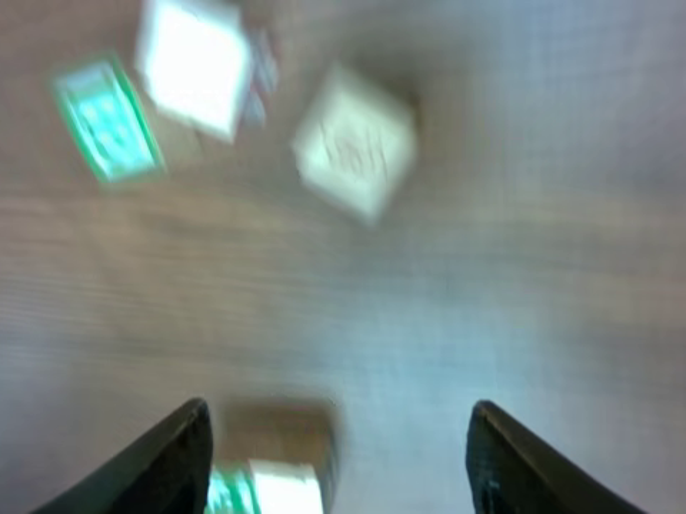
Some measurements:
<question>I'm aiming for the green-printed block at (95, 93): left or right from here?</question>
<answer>left</answer>
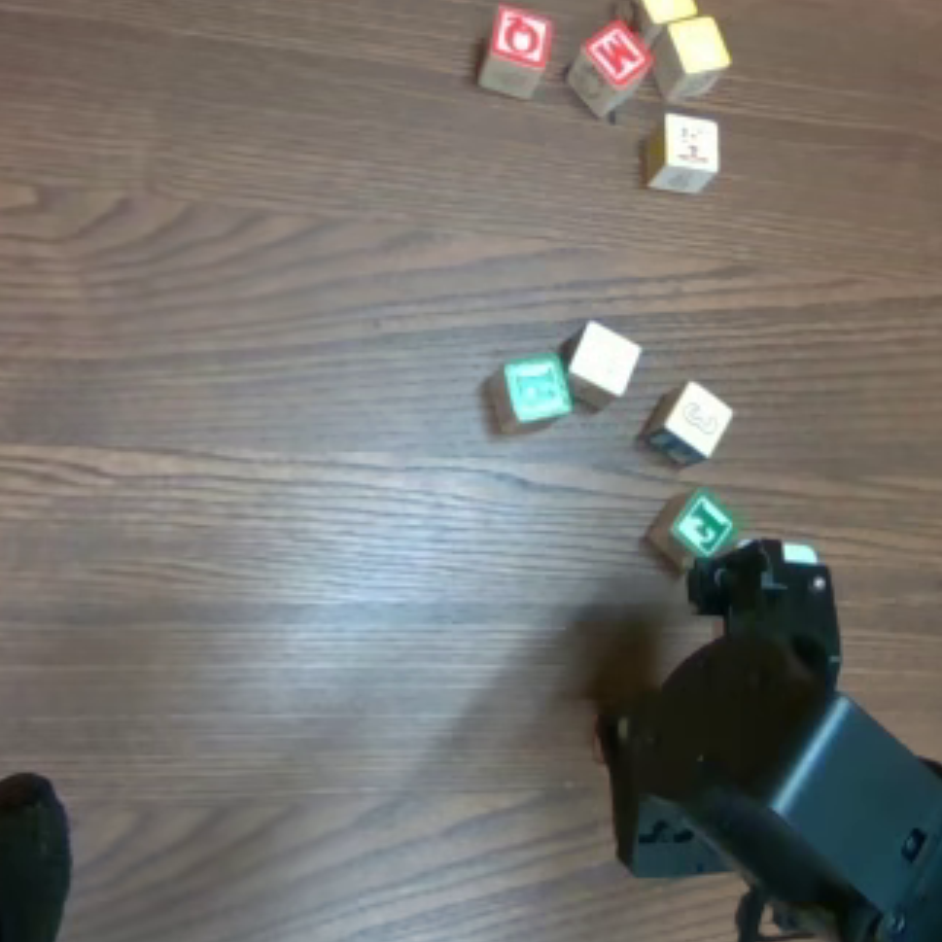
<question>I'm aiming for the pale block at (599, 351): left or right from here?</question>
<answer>right</answer>
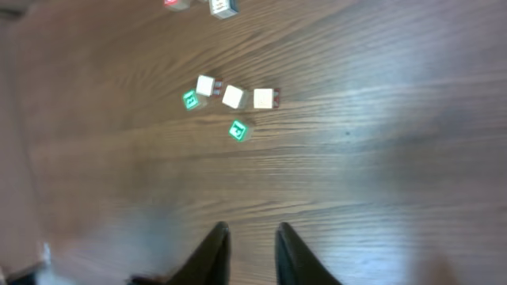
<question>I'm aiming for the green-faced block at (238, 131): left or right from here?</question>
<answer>left</answer>
